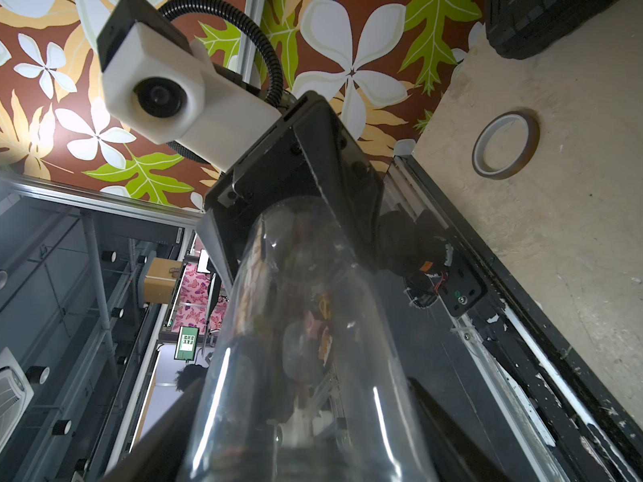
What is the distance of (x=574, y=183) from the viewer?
0.344m

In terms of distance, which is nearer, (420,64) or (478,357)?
(478,357)

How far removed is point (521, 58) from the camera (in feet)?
1.370

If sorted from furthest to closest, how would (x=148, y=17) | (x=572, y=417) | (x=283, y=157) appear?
(x=572, y=417) → (x=283, y=157) → (x=148, y=17)

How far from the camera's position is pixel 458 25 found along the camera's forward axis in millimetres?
557

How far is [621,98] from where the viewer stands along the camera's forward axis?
1.041 ft

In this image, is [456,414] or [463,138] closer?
[456,414]

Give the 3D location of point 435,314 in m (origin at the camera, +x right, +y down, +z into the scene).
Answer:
(0.201, 0.122, 0.499)

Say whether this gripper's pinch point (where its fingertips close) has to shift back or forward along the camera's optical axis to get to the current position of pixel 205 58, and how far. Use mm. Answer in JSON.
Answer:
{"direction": "forward", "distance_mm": 31}

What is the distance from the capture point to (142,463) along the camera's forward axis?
5.8 centimetres

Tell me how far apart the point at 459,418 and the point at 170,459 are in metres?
0.477

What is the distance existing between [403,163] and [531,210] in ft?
1.095

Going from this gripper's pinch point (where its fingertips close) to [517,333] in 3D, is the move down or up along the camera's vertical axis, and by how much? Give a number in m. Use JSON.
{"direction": "down", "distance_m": 0.063}

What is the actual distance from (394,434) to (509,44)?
502mm

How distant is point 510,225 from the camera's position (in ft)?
1.335

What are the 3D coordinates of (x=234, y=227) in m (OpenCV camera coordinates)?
(-0.054, -0.008, 0.164)

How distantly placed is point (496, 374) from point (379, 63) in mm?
560

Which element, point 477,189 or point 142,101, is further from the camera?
point 477,189

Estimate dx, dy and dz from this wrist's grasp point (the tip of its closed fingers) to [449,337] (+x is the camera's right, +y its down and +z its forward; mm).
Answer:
(214, 98, 368)

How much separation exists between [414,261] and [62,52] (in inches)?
28.51

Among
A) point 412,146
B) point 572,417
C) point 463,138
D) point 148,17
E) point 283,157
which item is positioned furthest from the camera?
point 412,146

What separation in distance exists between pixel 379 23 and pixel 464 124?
0.803 ft

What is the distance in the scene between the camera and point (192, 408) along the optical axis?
76 mm

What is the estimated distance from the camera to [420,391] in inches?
3.43

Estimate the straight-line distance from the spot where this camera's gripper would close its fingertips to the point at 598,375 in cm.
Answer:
35.8

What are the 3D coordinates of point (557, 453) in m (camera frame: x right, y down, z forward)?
(0.254, 0.215, 0.315)

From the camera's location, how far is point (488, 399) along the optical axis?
1.276 ft
